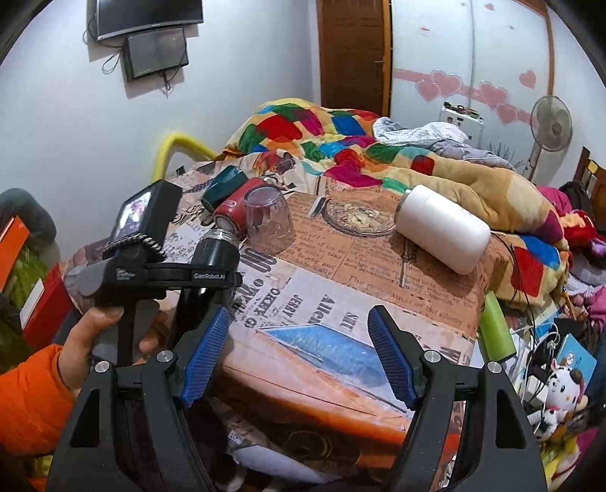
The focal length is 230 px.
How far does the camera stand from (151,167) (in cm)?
116.8

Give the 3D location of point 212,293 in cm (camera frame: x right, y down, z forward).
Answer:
(-7.6, 4.0, 20.2)

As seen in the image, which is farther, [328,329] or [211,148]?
[211,148]

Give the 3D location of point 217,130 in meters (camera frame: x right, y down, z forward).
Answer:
(-0.584, -0.898, 1.517)

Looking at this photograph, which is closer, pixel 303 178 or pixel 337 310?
pixel 337 310

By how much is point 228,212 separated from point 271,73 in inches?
83.61

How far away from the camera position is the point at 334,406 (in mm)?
198

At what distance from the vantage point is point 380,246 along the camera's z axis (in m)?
0.338

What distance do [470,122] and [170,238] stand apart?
189.3cm

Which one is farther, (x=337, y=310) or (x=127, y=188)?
(x=127, y=188)

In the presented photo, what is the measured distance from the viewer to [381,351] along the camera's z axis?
96 mm

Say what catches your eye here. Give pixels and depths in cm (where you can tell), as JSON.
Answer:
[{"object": "table", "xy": [341, 303], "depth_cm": 28.3}, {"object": "plush toy", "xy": [561, 386]}, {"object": "green cylinder", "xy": [496, 326]}, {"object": "teal cup", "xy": [224, 187], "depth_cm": 40.9}, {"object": "colourful quilt", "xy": [360, 151], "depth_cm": 76.3}, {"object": "clear cup", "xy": [270, 223]}]

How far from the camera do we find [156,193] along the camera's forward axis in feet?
0.472

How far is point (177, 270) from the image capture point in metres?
0.143

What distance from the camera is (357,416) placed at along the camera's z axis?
0.187 m

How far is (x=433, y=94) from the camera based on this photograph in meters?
1.397

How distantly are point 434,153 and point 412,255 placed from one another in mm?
559

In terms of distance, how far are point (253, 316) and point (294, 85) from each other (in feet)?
8.598
